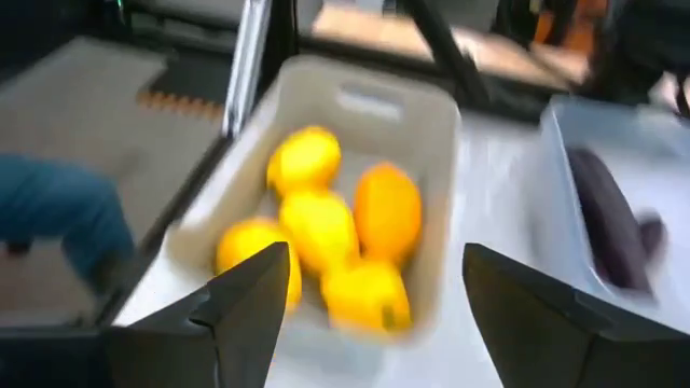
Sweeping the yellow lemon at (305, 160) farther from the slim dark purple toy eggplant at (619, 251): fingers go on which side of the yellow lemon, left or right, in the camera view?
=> right
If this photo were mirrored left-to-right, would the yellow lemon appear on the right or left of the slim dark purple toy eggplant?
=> right
